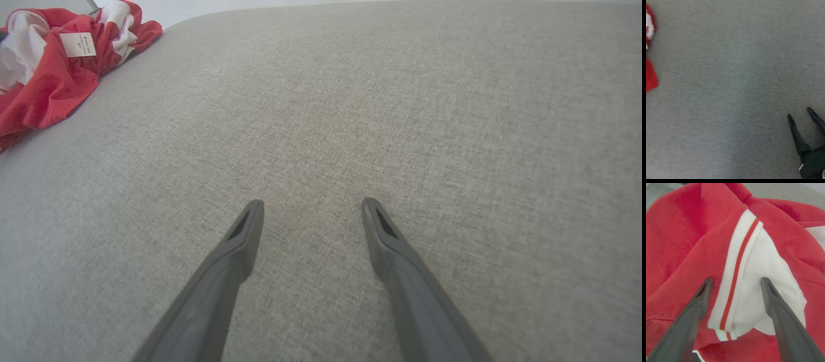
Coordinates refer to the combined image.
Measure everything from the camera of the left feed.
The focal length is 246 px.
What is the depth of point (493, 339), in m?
0.069
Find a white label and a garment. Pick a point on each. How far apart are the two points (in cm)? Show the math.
White label: pixel (78, 43), depth: about 27.8 cm
Garment: pixel (50, 94), depth: about 25.4 cm
Difference across the image: about 7.3 cm
Depth difference = 27.8 - 25.4 = 2.4 cm
Distance = sqrt(difference across the image^2 + depth difference^2) = sqrt(7.3^2 + 2.4^2) = 7.7 cm
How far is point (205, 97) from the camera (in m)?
0.190
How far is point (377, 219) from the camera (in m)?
0.092
